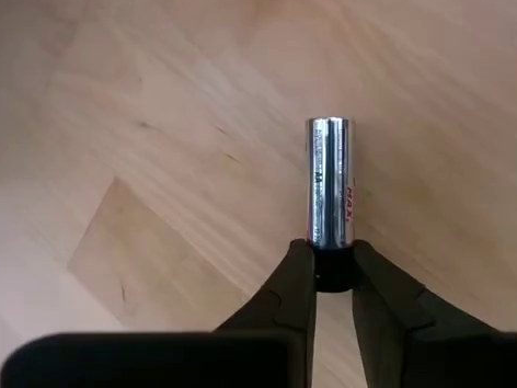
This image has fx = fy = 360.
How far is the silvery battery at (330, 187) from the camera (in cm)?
9.3
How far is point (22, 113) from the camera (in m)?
0.125
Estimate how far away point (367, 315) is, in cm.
7.5
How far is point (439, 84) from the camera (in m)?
0.088
